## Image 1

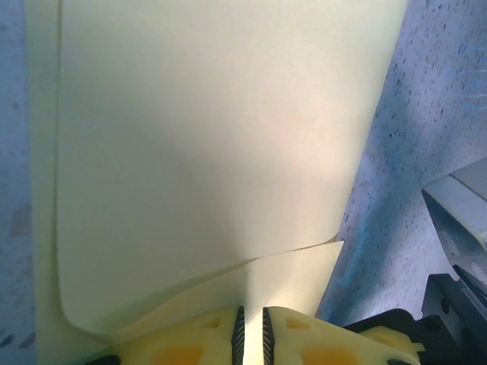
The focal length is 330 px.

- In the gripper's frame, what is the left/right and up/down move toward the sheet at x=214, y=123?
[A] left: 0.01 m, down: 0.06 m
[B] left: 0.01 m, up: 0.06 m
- B
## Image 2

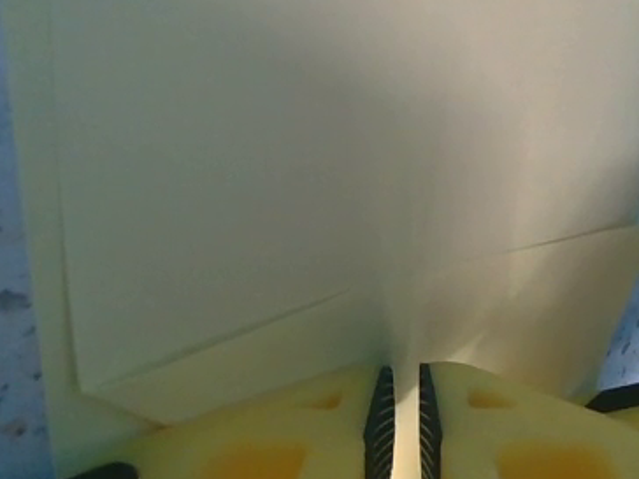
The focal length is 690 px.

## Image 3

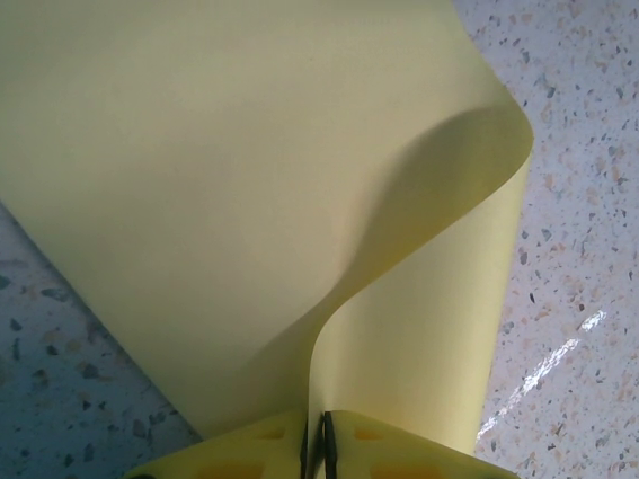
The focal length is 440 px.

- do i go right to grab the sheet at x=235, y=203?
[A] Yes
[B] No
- B
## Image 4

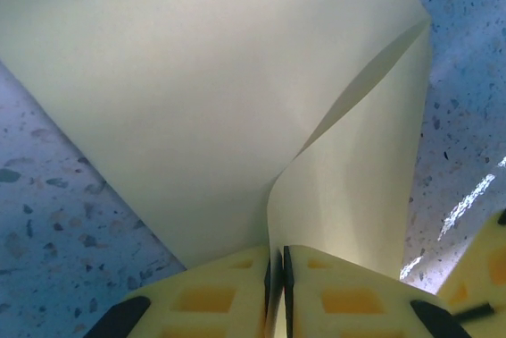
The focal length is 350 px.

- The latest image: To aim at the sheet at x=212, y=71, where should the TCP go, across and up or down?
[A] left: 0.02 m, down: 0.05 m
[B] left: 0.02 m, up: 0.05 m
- B
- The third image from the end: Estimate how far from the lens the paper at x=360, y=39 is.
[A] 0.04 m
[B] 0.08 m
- B
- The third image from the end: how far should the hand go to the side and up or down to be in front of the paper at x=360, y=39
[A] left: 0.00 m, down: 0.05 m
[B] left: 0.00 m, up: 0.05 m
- B
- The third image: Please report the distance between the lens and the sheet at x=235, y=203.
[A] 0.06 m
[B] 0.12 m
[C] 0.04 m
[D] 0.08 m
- D
